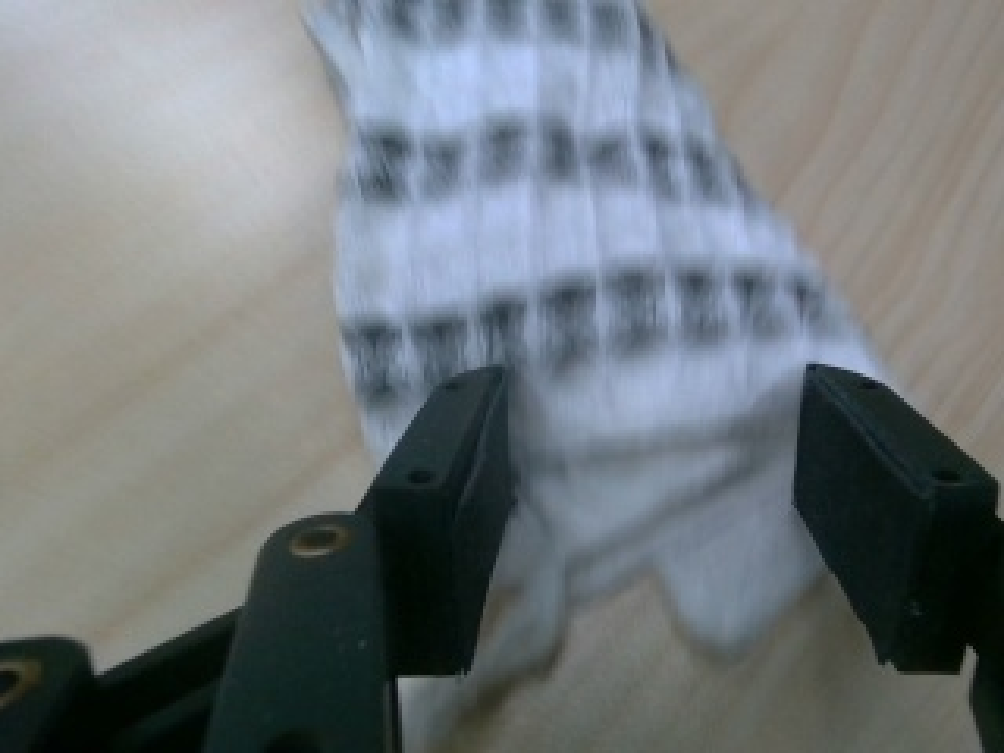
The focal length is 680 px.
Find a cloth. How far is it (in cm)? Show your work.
Pixel: (585, 315)
Endpoints: (350, 376), (832, 291)
Apparent size = √((832 - 350)² + (376 - 291)²) = 489 px
True size ≈ 9.1 cm
Depth = focal length × true size / apparent size = 680 × 9.1 / 489 = 12.7 cm
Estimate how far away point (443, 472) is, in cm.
7.3
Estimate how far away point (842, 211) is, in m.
0.157
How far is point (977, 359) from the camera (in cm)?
13.9
